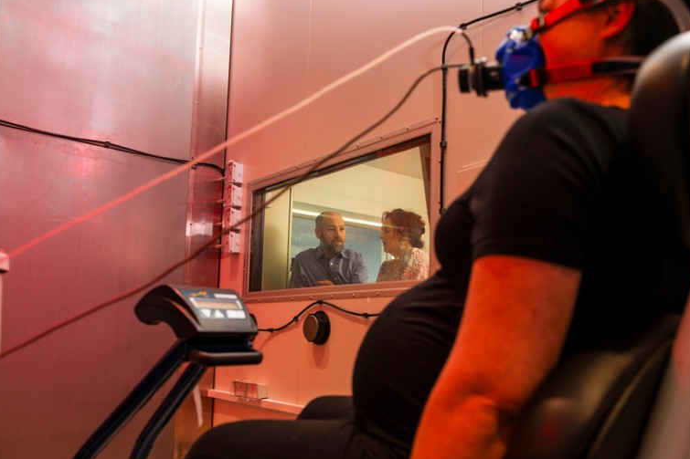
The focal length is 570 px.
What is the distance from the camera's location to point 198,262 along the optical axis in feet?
10.8

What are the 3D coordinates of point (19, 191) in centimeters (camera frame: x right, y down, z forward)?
(-154, -18, 268)

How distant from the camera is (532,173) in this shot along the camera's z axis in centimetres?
57

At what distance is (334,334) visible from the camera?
251cm

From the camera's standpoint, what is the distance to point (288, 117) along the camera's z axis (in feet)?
9.78

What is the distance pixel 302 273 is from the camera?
2836 millimetres

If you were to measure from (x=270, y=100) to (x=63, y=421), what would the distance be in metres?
1.92

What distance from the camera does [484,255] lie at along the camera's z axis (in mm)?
582

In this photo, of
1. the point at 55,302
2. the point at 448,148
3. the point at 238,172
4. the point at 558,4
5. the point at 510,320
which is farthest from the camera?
the point at 238,172

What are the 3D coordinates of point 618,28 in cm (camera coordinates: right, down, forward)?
(37, -27, 76)

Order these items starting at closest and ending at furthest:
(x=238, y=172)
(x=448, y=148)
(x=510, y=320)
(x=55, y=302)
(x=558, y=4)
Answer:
1. (x=510, y=320)
2. (x=558, y=4)
3. (x=448, y=148)
4. (x=55, y=302)
5. (x=238, y=172)

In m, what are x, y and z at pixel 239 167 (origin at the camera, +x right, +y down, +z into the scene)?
(-0.61, -0.36, 3.30)

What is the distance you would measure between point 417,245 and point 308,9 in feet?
4.78

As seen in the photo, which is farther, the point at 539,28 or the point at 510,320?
the point at 539,28

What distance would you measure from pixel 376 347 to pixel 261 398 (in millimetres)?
2198

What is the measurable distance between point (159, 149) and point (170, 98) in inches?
12.6

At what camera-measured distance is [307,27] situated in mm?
2932

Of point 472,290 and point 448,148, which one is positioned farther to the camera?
point 448,148

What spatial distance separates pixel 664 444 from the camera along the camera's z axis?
0.53 metres

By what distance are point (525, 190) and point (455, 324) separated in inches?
8.6

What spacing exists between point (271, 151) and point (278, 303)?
32.8 inches

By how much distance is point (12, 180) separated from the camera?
2670 millimetres

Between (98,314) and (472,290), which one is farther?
(98,314)
